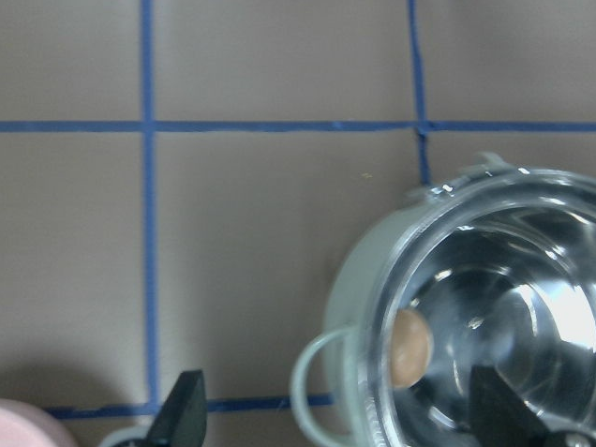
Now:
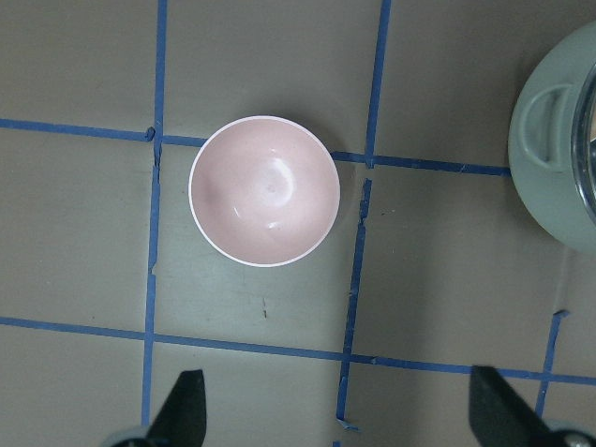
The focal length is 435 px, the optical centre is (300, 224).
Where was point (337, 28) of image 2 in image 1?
[95, 246]
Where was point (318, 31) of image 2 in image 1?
[69, 253]
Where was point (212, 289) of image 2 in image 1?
out of view
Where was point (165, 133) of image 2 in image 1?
out of view
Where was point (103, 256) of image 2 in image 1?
out of view
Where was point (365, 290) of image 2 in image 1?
out of view
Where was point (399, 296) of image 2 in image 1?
out of view
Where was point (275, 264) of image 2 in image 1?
out of view
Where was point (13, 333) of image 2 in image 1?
out of view
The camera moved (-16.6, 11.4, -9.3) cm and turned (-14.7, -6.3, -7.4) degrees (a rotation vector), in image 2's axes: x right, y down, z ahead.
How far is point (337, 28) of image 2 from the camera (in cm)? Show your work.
Match in image 1: (95, 246)
Lens distortion: small
Corrected for the turn = (95, 246) rotated by (14.7, 6.3, 7.4) degrees = (152, 111)
Parallax in x = 152 - 337 = -185 px
Pixels from centre = 152 - 300 = -148 px
Depth = (focal length * move right - pixels from centre * move ahead) / parallax = (435 * (-16.6) - (-148) * (-9.3)) / (-185) = (-7221 - 1376.4) / (-185) = -8597.4 / (-185) = 46.5 cm
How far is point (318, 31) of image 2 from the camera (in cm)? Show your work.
Match in image 1: (69, 253)
Lens distortion: small
Corrected for the turn = (69, 253) rotated by (14.7, 6.3, 7.4) degrees = (128, 115)
Parallax in x = 128 - 318 = -190 px
Pixels from centre = 128 - 300 = -172 px
Depth = (focal length * move right - pixels from centre * move ahead) / parallax = (435 * (-16.6) - (-172) * (-9.3)) / (-190) = (-7221 - 1599.6) / (-190) = -8820.6 / (-190) = 46.4 cm
